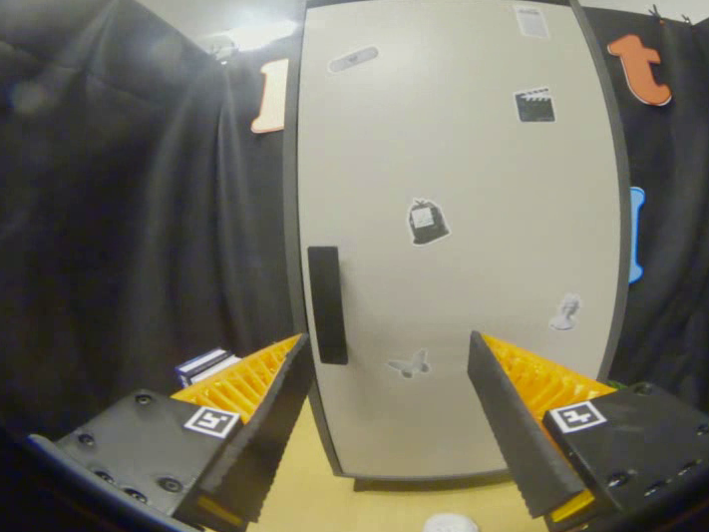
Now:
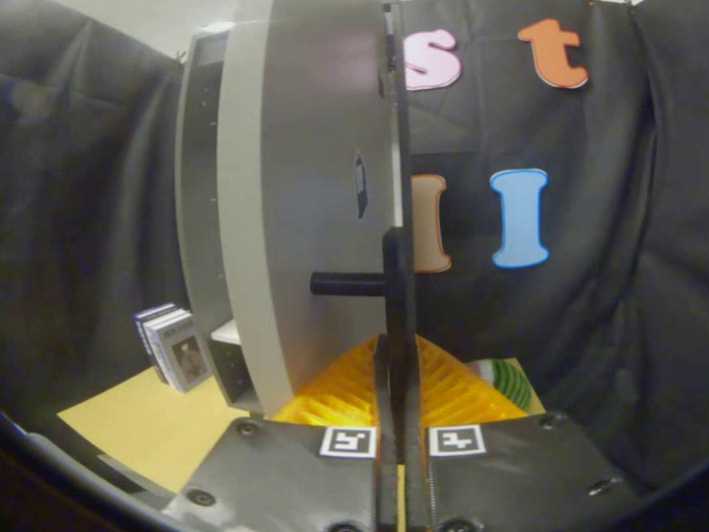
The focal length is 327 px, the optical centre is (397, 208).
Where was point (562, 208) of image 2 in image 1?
[657, 225]
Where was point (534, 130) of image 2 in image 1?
[631, 147]
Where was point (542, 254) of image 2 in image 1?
[638, 271]
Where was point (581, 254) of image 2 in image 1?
[672, 268]
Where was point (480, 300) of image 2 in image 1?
hidden
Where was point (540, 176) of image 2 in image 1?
[639, 194]
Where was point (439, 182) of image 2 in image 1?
hidden
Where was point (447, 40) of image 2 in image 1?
hidden
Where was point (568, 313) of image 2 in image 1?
[654, 327]
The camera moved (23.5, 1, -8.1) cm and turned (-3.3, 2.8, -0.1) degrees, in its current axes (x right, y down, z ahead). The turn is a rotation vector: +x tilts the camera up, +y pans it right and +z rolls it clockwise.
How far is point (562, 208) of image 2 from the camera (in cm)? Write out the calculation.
In image 1: (657, 225)
Lens distortion: too large to triangulate
Depth ≈ 83.3 cm
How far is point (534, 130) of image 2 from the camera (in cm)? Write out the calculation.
In image 1: (631, 147)
Lens distortion: too large to triangulate
Depth ≈ 82.6 cm
